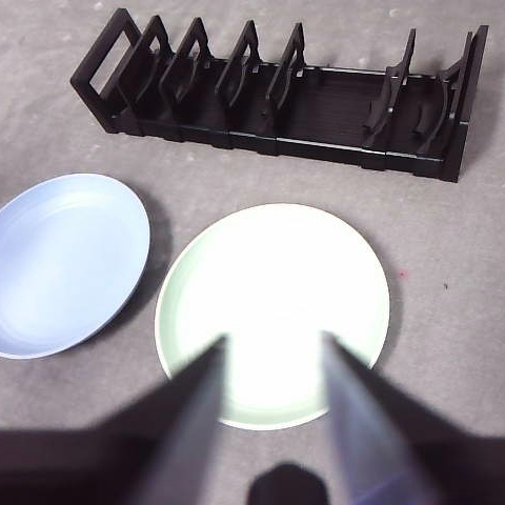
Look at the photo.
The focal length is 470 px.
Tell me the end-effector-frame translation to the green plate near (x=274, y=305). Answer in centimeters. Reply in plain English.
You'd move 0.6 centimeters to the left, 12.7 centimeters down and 26.3 centimeters forward.
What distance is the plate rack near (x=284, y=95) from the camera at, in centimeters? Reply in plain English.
Looks like 50.3 centimeters.
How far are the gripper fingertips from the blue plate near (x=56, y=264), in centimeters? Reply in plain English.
42.1 centimeters.
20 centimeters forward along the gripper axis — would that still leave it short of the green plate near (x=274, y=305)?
Yes
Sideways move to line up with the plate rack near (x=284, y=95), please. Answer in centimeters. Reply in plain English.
0.4 centimeters to the right or so.
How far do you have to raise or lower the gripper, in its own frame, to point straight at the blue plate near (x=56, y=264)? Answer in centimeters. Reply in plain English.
The TCP, moving up or down in the tool frame to center on the blue plate near (x=56, y=264), needs to go 11.7 centimeters down.
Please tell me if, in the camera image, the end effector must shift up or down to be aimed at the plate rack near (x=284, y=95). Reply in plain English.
Up, in the image.
